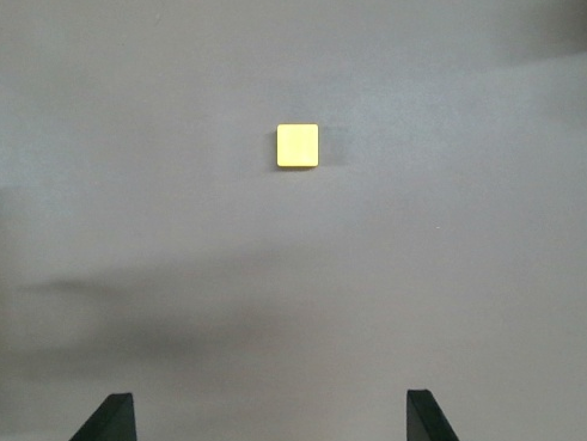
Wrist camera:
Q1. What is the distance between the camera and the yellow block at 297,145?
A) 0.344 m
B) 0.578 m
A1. B) 0.578 m

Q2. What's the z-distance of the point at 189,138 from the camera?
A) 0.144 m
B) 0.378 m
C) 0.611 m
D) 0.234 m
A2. C) 0.611 m

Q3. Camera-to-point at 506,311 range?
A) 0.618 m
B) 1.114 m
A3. A) 0.618 m

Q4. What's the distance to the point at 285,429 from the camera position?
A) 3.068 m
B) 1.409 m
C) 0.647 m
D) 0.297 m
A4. C) 0.647 m

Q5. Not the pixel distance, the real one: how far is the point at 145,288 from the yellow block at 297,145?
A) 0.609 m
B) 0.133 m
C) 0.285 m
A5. C) 0.285 m

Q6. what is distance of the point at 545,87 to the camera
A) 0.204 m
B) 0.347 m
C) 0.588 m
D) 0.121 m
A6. C) 0.588 m

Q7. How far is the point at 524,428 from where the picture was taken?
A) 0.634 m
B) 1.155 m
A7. A) 0.634 m

